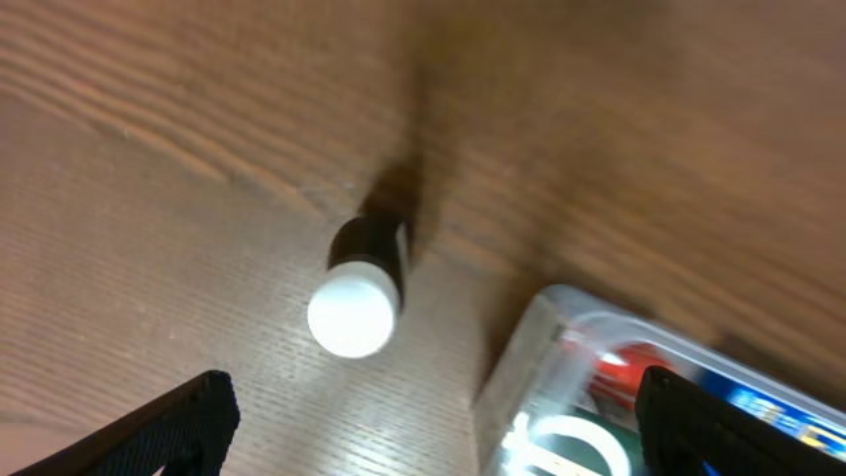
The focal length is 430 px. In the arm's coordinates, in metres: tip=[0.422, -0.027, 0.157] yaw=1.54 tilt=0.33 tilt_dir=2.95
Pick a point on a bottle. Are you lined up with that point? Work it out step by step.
Bottle: pixel (360, 295)
Where the gripper would land: (409, 260)
Gap right in the image ≈ -0.018 m
Gap up in the image ≈ 0.008 m, ignoring height (the point only appears below the landing spot because of the viewpoint)
Image right, in the arm's axes = (cos(yaw), sin(yaw)) = (cos(1.54), sin(1.54)) = (0.031, 1.000)
Image up, in the arm's axes = (-sin(yaw), cos(yaw)) = (-1.000, 0.031)
Move = gap right · image right + gap up · image up = -0.018 · (0.031, 1.000) + 0.008 · (-1.000, 0.031) = (-0.009, -0.018) m
Target = tip + move = (0.422, -0.027) + (-0.009, -0.018) = (0.413, -0.045) m
Length of the move = √((-0.009)² + (-0.018)²) = 0.02012 m
Lined up (within 0.02 m)? 0.02012 ≥ 0.02, so no
